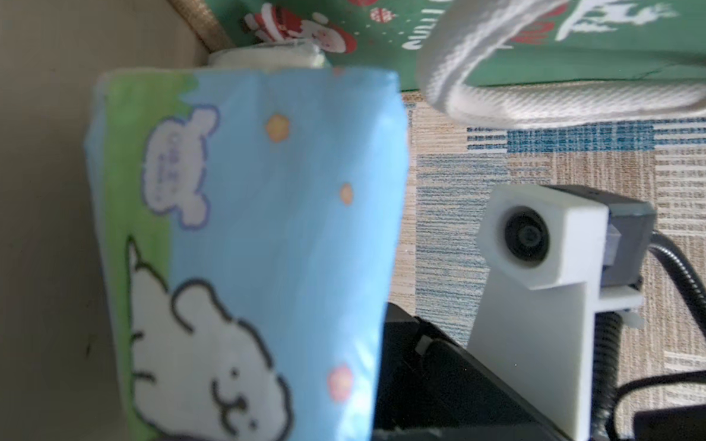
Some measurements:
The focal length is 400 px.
[INFO] shallower of the point at (x=550, y=405) and the point at (x=581, y=168): point at (x=550, y=405)
[INFO] the point at (x=483, y=182) depth estimate (centimeters): 74.0
[INFO] camera range to the point at (x=504, y=230) (centimeters): 18.3
[INFO] measured depth of the point at (x=568, y=261) (centimeters): 16.3
[INFO] estimated depth of the point at (x=601, y=158) (centimeters): 70.8
[INFO] the point at (x=458, y=387) depth value (centimeters): 18.4
[INFO] line length the point at (x=458, y=387) to the point at (x=504, y=230) (centimeters): 6.3
